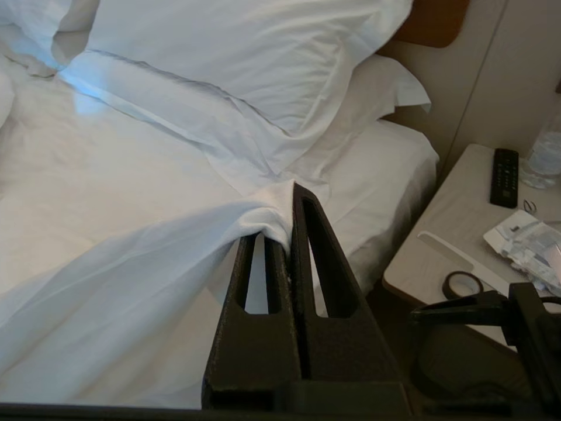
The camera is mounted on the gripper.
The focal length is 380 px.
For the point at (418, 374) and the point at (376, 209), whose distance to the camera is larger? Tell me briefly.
Looks like the point at (418, 374).
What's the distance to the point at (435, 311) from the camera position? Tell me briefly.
I'd say 36.8 centimetres.
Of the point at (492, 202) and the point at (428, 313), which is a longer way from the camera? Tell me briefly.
the point at (492, 202)
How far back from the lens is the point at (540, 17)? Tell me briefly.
73.0 centimetres or so.
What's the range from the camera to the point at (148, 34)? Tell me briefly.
81.6 centimetres or so.
